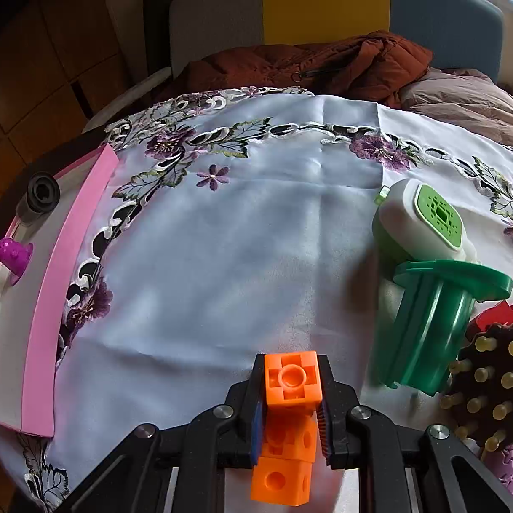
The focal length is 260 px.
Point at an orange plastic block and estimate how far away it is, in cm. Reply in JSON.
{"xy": [292, 375], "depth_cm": 9.3}
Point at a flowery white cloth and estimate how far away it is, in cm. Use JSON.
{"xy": [232, 223], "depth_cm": 17.0}
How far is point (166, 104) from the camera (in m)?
0.273
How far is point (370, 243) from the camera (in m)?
0.159
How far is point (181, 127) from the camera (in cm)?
25.3
